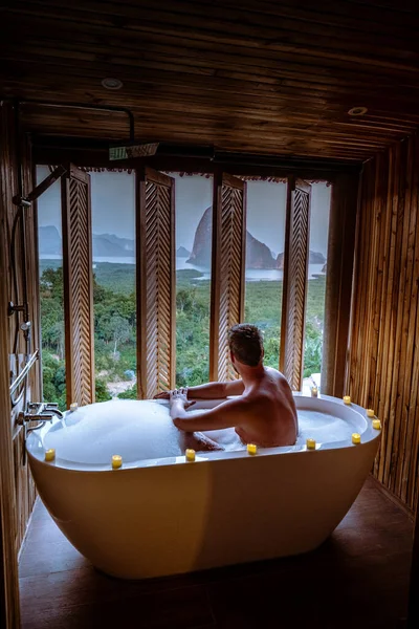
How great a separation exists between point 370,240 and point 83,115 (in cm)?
211

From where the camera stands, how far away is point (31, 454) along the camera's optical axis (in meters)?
1.79

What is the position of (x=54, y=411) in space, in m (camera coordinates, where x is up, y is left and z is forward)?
(-0.55, 0.88, 2.17)

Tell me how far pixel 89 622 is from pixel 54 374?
4196 mm

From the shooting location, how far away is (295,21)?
1332 millimetres

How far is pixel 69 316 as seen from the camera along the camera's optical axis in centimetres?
272

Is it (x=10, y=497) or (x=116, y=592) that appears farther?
(x=116, y=592)

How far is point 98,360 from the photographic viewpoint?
19.5ft

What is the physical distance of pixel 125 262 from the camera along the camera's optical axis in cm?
563

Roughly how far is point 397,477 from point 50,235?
15.8ft

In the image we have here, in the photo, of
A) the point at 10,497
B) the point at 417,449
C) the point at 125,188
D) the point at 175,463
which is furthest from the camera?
the point at 125,188

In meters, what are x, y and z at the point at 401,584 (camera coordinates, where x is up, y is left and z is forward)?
(-1.34, -0.96, 1.90)

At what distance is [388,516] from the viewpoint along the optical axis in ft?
7.98

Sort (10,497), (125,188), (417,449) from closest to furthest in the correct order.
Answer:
(10,497) → (417,449) → (125,188)

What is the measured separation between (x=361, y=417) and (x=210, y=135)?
2024mm

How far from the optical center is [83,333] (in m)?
2.81

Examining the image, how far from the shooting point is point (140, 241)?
2.76m

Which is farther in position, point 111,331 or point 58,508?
point 111,331

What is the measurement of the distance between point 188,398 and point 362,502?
137 cm

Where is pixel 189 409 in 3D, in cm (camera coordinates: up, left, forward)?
(-63, 14, 253)

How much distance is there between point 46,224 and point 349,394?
4312 mm

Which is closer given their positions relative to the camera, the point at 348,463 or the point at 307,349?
the point at 348,463

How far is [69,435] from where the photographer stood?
2.12m
